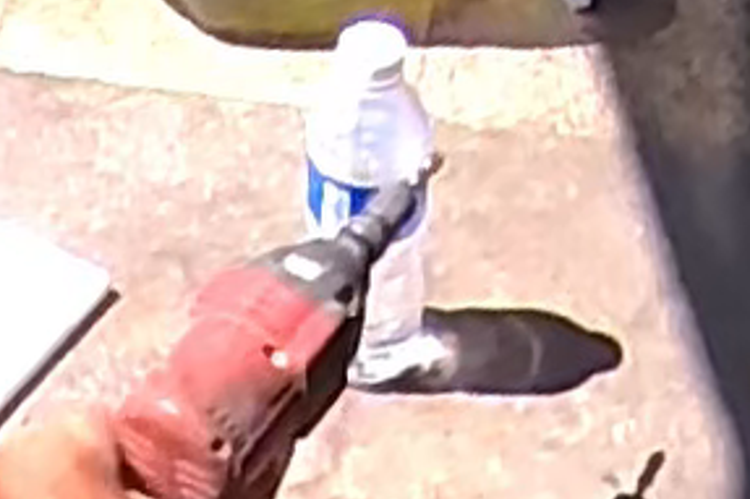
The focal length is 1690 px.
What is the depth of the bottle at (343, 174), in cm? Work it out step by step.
Opposite edges: (359, 19), (388, 385)
True size: about 19.5 cm
Size in the image = sqrt((388 - 359)^2 + (385 - 19)^2) = 367 px
Depth = focal length * true size / size in the image = 1690 * 19.5 / 367 = 89.8 cm
